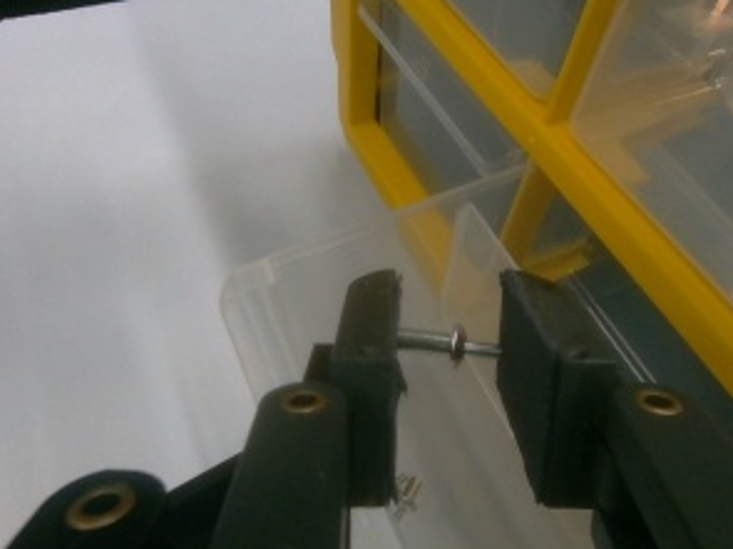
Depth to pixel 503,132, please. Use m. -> Maybe 0.178 m.
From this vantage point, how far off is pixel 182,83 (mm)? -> The depth is 347 mm.
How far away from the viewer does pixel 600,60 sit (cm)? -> Maybe 13.9 cm.
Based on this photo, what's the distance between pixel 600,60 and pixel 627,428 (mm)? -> My estimate is 111 mm.
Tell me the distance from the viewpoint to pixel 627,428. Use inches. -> The depth is 2.5 in.
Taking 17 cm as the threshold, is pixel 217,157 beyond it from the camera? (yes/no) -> yes
